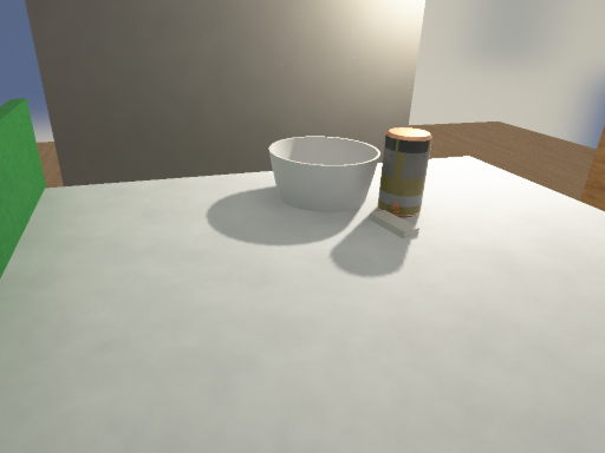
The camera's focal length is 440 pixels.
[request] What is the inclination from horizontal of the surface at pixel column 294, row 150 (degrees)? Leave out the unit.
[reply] 79
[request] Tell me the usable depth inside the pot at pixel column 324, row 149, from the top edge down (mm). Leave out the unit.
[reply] 76
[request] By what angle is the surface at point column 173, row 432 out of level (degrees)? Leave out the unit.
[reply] 0
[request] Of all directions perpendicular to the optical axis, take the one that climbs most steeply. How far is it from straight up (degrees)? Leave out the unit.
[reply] 25
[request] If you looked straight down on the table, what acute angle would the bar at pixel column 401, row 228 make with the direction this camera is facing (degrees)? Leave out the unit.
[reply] 33
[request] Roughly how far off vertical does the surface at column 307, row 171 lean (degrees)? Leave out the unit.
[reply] 10
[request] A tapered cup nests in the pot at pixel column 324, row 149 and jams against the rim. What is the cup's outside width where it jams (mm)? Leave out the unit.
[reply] 169
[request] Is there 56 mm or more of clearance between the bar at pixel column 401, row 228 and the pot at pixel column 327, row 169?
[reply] No
